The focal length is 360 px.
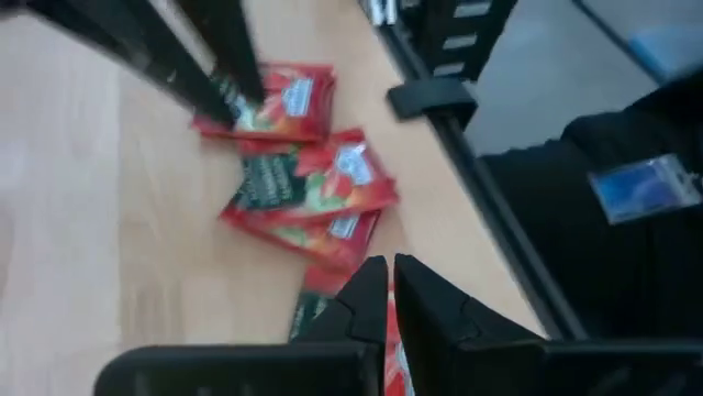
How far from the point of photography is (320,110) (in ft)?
0.702

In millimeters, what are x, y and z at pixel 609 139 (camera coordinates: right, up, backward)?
(362, 88, -501)

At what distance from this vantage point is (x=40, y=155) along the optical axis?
0.195 m

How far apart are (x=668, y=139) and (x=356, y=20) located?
0.481 meters

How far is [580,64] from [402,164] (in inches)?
67.29

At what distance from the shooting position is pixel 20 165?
0.627 feet

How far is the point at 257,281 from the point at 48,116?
16.8 centimetres

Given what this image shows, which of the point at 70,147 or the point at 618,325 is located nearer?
the point at 70,147

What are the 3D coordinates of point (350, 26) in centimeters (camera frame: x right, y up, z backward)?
(-0.3, 13.6, -27.6)

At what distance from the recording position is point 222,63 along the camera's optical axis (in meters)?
0.126

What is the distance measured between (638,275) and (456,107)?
1.300 ft

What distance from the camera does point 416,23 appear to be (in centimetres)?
42.3

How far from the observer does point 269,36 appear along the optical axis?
263 mm

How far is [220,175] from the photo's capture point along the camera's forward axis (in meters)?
0.197

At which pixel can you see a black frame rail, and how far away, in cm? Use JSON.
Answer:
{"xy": [482, 198], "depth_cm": 20.5}

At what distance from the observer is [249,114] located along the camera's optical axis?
21.0cm

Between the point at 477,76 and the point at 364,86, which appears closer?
the point at 364,86
